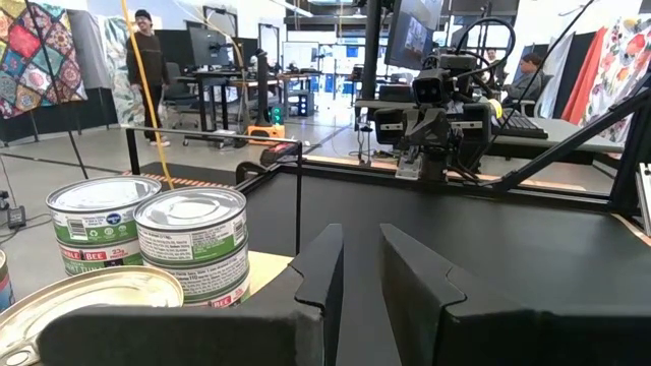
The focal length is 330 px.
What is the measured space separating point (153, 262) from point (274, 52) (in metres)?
5.38

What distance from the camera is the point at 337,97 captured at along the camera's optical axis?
17.026 feet

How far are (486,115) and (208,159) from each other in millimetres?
3846

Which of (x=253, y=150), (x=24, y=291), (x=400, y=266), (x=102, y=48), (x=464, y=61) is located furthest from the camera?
(x=102, y=48)

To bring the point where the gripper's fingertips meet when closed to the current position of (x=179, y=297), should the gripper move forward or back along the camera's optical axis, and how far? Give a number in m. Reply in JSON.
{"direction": "forward", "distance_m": 0.074}

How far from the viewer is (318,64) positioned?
5.10m

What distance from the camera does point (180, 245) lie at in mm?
235

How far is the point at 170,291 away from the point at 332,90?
5216 mm

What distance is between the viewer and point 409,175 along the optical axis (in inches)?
30.13

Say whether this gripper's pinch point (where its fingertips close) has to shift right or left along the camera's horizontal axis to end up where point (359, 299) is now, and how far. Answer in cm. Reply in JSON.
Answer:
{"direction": "right", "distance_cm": 2.6}

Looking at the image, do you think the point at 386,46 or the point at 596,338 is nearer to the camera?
the point at 596,338

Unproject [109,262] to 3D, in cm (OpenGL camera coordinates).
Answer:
(-17.7, -6.2, -26.4)

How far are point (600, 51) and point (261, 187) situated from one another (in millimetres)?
5234

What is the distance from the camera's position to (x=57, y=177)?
3177 millimetres

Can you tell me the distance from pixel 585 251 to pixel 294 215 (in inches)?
18.20

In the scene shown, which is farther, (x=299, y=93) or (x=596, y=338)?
(x=299, y=93)

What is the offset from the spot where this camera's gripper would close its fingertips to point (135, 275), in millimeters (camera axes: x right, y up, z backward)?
(-127, -35, -89)

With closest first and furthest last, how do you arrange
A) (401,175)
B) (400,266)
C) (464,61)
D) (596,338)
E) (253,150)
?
(596,338)
(400,266)
(464,61)
(401,175)
(253,150)

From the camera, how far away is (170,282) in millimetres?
196

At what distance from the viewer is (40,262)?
1861mm

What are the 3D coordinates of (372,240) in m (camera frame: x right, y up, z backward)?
(0.069, -0.083, -0.510)

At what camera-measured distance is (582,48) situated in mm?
4394

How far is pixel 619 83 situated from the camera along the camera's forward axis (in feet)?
12.18

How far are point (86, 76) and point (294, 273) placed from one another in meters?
6.26

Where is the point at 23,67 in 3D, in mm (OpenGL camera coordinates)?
(-3955, 1547, -4246)

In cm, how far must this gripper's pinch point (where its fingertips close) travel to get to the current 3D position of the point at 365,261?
35.6

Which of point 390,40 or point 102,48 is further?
point 102,48
